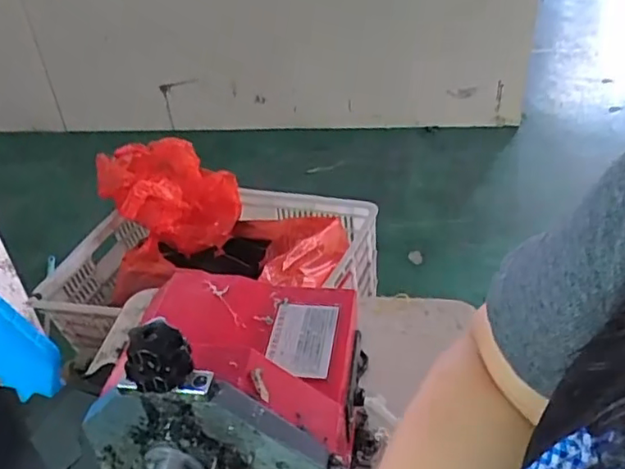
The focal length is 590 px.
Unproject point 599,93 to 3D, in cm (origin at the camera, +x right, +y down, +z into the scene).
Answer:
(124.5, -61.4, 257.1)

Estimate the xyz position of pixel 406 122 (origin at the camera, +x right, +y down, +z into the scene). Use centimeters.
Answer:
(43.8, -52.2, 276.1)

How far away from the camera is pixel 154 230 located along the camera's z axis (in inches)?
49.06

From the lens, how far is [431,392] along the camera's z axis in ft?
1.200

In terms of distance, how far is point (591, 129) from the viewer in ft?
7.845

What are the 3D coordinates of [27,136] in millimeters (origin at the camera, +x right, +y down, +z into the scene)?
(-1213, -417, 2521)

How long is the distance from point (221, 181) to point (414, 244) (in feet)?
3.353

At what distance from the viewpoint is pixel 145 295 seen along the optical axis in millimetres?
923

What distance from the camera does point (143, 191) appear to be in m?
1.186

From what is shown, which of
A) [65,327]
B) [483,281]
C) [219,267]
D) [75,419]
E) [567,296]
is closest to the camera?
[567,296]

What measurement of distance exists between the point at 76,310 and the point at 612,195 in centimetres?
105.7

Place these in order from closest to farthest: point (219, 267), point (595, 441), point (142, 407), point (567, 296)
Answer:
point (595, 441), point (567, 296), point (142, 407), point (219, 267)

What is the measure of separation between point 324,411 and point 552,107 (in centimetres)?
226.8

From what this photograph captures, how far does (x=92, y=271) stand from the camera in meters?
1.296

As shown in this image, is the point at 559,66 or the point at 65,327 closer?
the point at 65,327

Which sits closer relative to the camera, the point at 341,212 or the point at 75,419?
the point at 75,419

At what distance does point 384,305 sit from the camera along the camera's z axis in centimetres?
86.7

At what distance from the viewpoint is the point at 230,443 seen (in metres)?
0.455

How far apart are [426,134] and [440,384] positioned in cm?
245.3

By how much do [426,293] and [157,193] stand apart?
1.085 meters

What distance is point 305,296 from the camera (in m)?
0.629

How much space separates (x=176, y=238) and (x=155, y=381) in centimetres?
88.2

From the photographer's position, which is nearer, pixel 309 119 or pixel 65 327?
pixel 65 327
